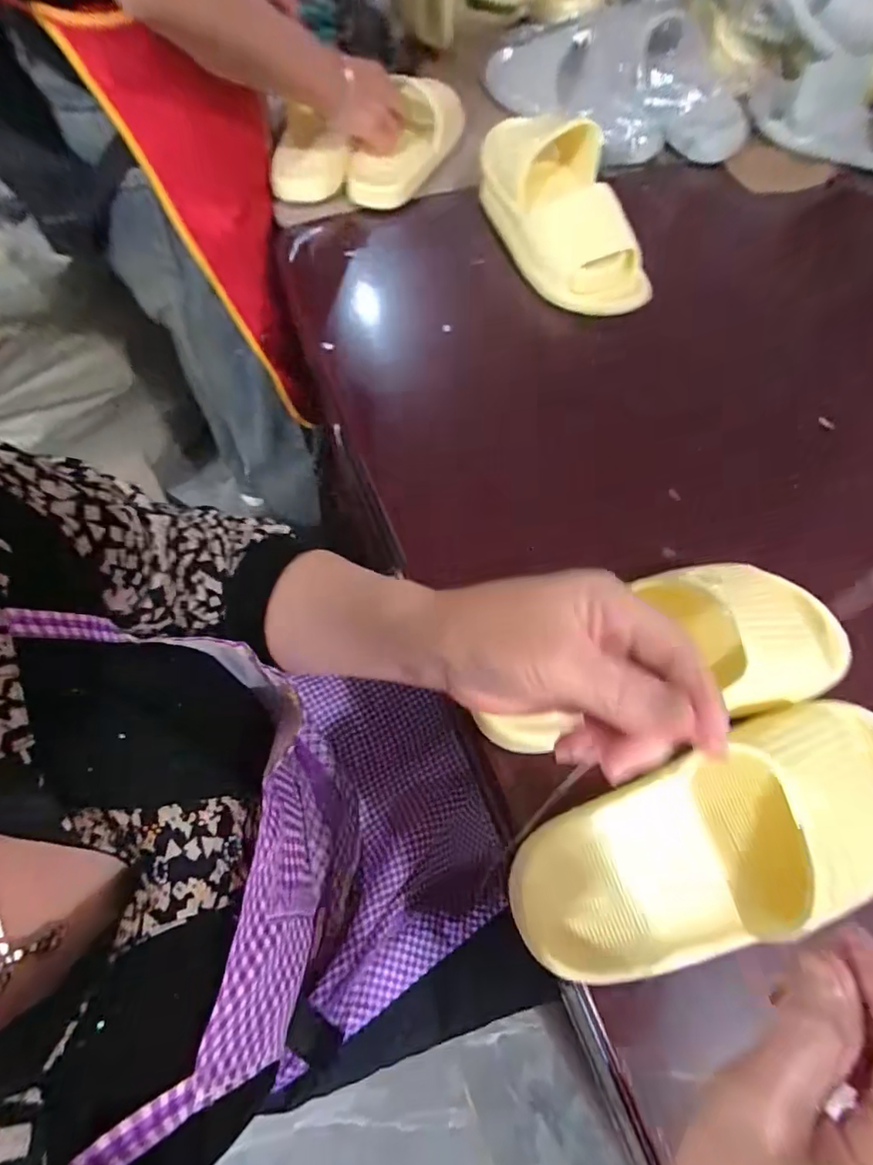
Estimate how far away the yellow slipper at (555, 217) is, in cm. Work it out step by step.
Edges: (523, 117), (590, 316)
Physical span parallel to the image plane ≈ 22.2 cm
Span in the image = √((590 - 523)² + (316 - 117)²) = 210 px
Focal length ≈ 530 px
Distance = focal length × physical span / span in the image = 530 × 22.2 / 210 = 56.0 cm
